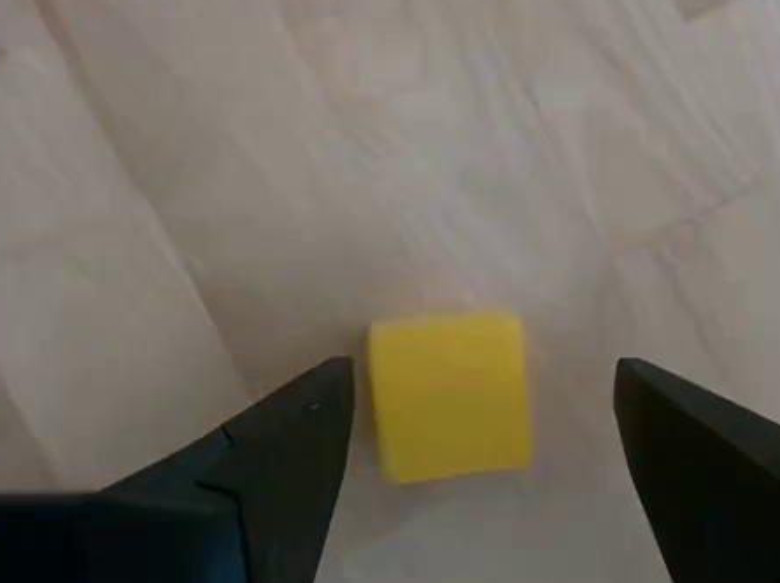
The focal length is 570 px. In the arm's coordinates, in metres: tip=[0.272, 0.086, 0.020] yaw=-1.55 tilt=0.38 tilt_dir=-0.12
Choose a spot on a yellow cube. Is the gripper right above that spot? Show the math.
Yellow cube: at (446, 361)
Where the gripper would land: (480, 366)
Offset right in the image ≈ -0.007 m
Offset up in the image ≈ 0.001 m
Image right, in the arm's axes = (cos(yaw), sin(yaw)) = (cos(-1.55), sin(-1.55)) = (0.021, -1.000)
Image up, in the arm's axes = (-sin(yaw), cos(yaw)) = (1.000, 0.021)
Move = offset right × image right + offset up × image up = -0.007 × (0.021, -1.000) + 0.001 × (1.000, 0.021) = (0.001, 0.007) m
Target = tip + move = (0.272, 0.086) + (0.001, 0.007) = (0.273, 0.093) m
Length of the move = √(0.001² + 0.007²) = 0.007 m
Lined up (within 0.02 m)? 0.007 < 0.02, so yes
